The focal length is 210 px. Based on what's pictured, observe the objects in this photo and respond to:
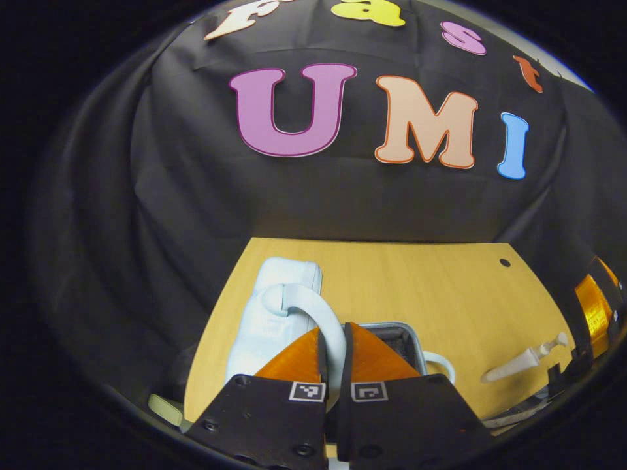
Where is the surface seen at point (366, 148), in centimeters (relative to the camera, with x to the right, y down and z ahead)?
(12.9, -25.5, 48.5)

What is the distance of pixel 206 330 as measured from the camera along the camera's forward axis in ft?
1.35

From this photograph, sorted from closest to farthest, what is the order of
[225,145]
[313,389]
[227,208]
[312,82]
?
[313,389]
[312,82]
[225,145]
[227,208]

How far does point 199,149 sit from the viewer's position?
0.50m

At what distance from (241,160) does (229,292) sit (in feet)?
1.35

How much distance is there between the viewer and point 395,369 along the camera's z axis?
0.242ft

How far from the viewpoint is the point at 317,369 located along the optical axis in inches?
3.22

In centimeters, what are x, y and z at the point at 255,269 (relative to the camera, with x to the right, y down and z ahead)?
(-17.6, 11.8, 60.6)

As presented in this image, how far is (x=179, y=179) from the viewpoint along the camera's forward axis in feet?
1.86

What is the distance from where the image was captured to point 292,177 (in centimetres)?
56.0

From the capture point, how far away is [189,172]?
1.808ft

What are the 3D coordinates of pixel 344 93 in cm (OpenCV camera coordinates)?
(6.0, -38.8, 39.2)

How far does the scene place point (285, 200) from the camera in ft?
2.02

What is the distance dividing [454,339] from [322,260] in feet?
1.48

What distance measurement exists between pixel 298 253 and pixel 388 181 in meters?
0.37

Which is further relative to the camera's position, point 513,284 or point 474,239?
point 474,239

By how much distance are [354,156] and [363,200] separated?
154 mm

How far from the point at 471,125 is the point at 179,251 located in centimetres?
113.3

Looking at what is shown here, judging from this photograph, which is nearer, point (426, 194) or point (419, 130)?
point (419, 130)

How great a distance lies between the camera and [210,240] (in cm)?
74.2

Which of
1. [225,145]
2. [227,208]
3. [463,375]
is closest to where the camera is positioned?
[463,375]

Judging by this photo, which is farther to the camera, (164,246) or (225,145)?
(164,246)

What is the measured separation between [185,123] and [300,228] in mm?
547
